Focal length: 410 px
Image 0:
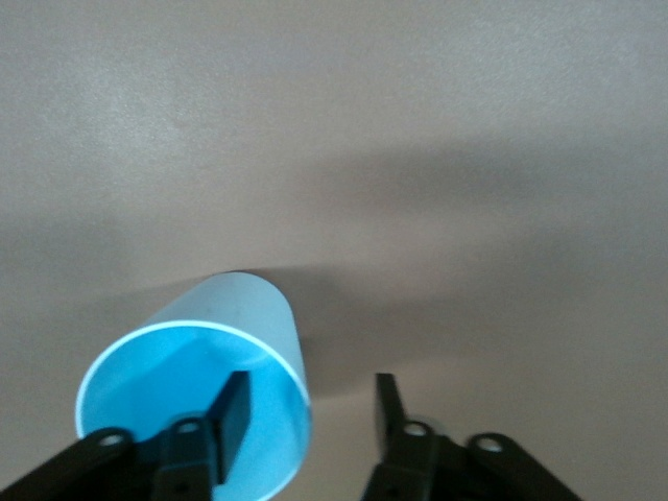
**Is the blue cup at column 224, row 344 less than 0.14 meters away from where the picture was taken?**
no

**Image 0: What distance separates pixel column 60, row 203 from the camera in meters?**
0.193

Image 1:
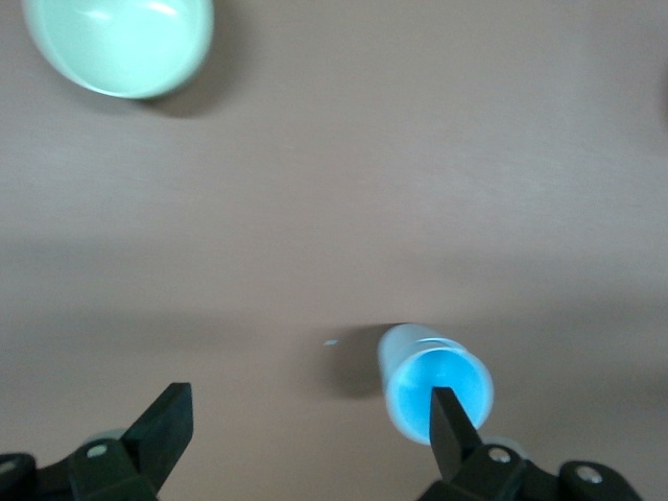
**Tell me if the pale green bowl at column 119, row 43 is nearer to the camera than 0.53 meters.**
yes

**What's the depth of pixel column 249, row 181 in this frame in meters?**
0.393

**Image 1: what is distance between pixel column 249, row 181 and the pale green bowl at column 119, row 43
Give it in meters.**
0.163

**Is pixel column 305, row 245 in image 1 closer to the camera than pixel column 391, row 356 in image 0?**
no

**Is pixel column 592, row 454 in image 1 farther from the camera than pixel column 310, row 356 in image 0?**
yes

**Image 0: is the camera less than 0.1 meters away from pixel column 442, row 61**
no

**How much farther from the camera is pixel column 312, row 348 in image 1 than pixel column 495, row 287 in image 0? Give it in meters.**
0.200

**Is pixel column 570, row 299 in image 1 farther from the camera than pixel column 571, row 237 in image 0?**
yes

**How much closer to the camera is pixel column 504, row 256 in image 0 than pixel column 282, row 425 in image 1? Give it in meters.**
0.212

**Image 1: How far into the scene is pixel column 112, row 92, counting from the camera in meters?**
0.331

